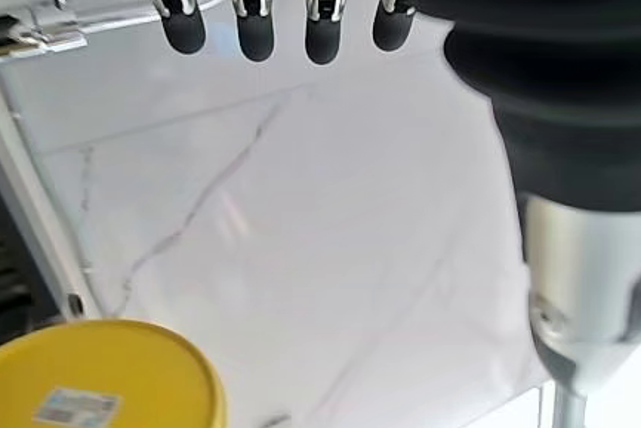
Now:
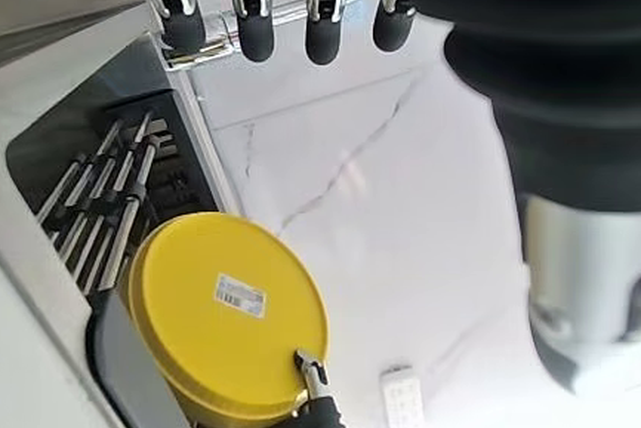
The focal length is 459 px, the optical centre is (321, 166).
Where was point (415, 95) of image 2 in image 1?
[283, 118]
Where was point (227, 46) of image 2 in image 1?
[43, 45]
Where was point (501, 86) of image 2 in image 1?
on the gripper
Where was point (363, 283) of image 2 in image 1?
[232, 330]
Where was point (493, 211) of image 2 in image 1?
[367, 238]
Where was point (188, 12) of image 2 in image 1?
on the gripper
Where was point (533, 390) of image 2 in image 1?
[413, 422]
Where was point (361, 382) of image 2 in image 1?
out of view
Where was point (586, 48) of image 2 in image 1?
on the gripper
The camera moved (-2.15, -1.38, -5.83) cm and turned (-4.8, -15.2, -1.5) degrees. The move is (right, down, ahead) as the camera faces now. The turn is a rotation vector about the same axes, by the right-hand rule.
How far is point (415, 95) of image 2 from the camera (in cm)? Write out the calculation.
In image 1: (283, 118)
Lens distortion: small
Corrected for the turn = (283, 118) rotated by (4.8, 15.2, 1.5) degrees = (408, 78)
Disparity in y = 78 - 95 = -17 px
Pixels from centre = 78 - 166 = -88 px
Depth = (focal length · move down - pixels from centre · move ahead) / disparity = (459 · (-1.38) - (-88) · (-5.83)) / (-17) = (-633.42 - 513.04) / (-17) = -1146.46 / (-17) = 67.4 cm
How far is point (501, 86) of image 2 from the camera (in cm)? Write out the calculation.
In image 1: it moves with the camera, so can't triangulate
Estimated depth ≈ 6.0 cm
